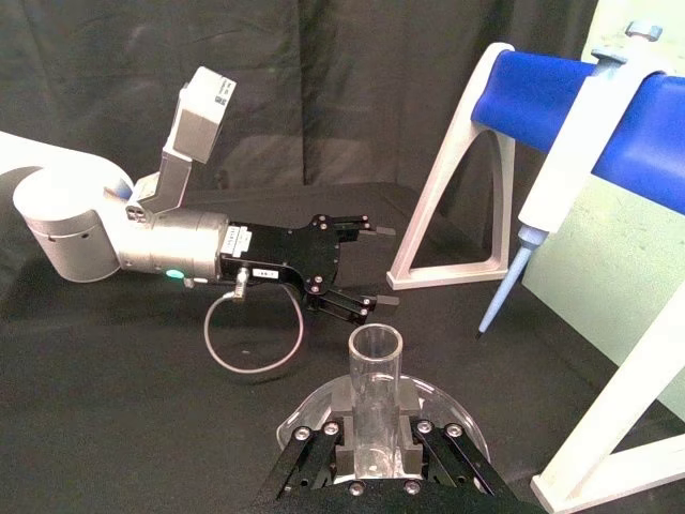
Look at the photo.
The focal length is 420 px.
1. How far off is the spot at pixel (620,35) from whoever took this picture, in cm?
approx. 66.8 cm
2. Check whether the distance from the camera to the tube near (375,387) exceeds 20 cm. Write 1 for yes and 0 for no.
0
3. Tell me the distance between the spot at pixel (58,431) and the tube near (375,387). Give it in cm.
approx. 30.6 cm
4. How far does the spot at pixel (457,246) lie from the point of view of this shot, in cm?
approx. 61.5 cm
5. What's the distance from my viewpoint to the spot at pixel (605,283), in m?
approx. 0.753 m
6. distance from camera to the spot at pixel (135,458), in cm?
approx. 30.4 cm
